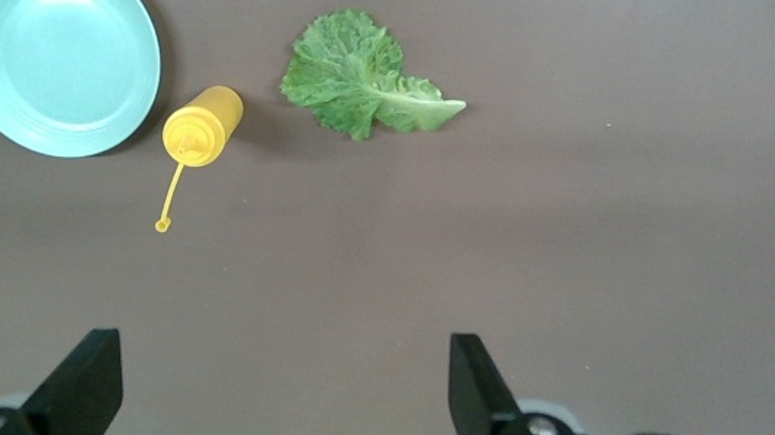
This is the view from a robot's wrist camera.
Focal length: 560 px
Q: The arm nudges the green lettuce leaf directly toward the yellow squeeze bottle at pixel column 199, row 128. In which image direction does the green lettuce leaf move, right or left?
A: left
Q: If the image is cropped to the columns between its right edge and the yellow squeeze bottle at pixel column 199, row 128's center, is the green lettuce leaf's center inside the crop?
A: yes
